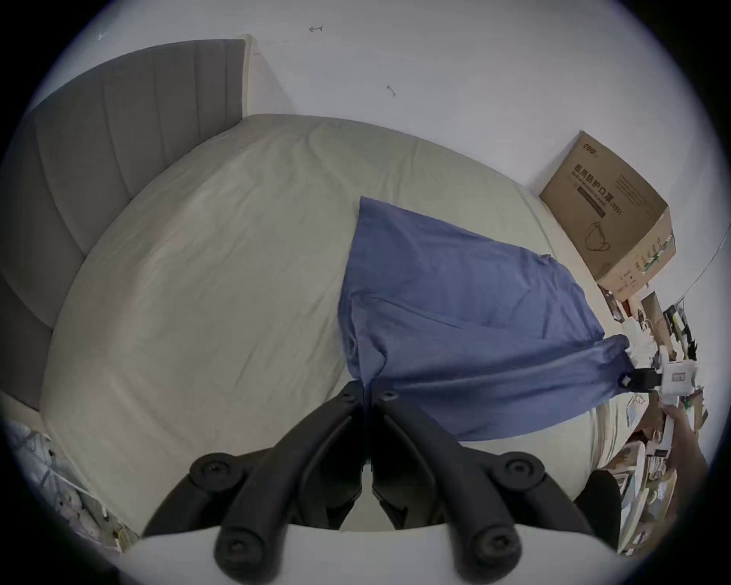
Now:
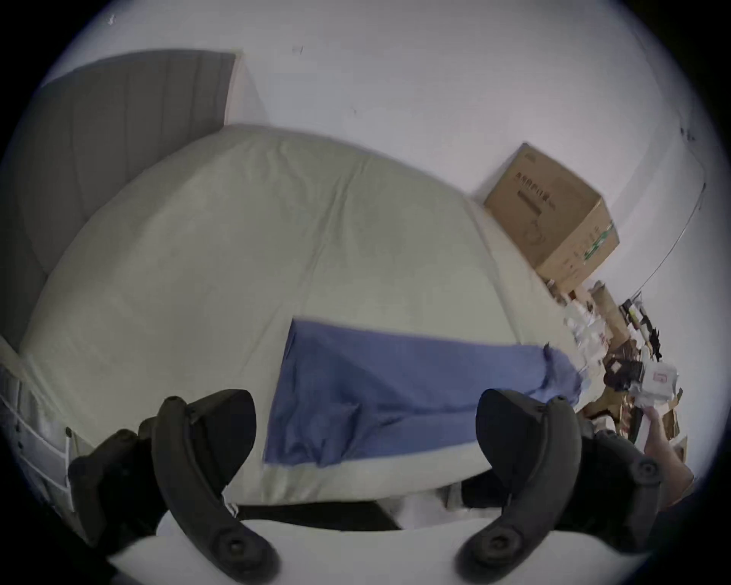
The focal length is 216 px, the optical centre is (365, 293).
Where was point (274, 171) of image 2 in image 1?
[302, 173]
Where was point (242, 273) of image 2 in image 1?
[266, 361]
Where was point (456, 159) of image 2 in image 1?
[511, 147]
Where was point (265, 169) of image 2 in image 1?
[291, 171]
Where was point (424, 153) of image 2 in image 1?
[475, 140]
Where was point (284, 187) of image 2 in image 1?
[317, 197]
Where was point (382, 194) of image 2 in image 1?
[442, 198]
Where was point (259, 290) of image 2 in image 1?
[294, 389]
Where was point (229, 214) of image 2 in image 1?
[242, 250]
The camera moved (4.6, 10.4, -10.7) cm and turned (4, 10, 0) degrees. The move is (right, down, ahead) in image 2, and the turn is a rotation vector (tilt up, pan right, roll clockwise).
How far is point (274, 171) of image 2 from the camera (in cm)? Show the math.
Match in image 1: (302, 173)
Lens distortion: too large to triangulate
Depth ≈ 46.9 cm
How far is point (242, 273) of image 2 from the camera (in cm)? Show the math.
Match in image 1: (266, 361)
Lens distortion: too large to triangulate
Depth ≈ 26.8 cm
